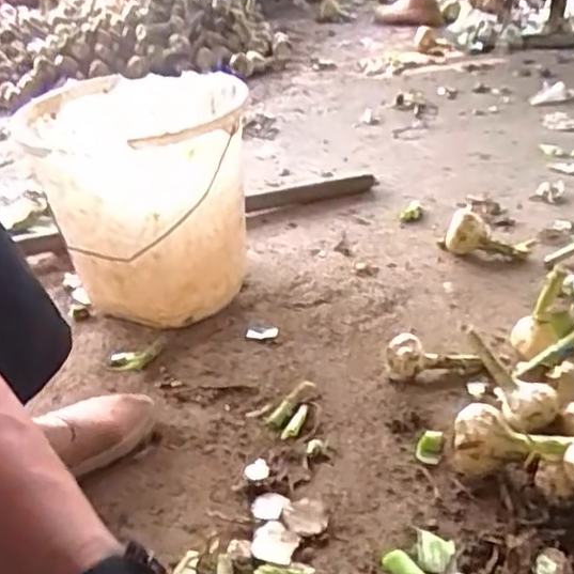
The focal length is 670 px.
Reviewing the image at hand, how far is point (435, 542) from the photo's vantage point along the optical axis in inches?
21.75

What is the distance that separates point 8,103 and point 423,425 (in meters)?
1.397

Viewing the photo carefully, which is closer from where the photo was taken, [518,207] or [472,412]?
[472,412]

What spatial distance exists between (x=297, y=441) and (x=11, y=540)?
406 mm

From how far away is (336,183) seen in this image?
114.8 centimetres

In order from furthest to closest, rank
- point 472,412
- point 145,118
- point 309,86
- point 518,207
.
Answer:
1. point 309,86
2. point 518,207
3. point 145,118
4. point 472,412

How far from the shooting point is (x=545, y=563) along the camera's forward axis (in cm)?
50.4

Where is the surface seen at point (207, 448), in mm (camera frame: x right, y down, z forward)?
(-80, 164, 673)

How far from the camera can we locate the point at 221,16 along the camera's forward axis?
74.46 inches

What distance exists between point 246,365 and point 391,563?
310 mm

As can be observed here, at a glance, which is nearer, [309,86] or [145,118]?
[145,118]

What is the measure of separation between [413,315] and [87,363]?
0.402 m

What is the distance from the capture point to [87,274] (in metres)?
0.796

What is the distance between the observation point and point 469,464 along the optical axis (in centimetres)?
58.7

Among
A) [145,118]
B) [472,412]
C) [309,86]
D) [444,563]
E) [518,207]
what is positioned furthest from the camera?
[309,86]

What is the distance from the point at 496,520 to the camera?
569 millimetres

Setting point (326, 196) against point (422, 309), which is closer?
point (422, 309)

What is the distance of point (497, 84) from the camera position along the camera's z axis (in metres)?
1.512

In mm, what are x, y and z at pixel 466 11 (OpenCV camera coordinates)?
(533, -817, 2058)

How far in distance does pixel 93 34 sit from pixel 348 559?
63.67 inches

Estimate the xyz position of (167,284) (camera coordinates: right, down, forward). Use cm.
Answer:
(-13.7, -0.2, 77.3)

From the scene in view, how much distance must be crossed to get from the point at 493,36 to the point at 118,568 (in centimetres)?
171.3

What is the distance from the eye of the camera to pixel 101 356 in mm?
809
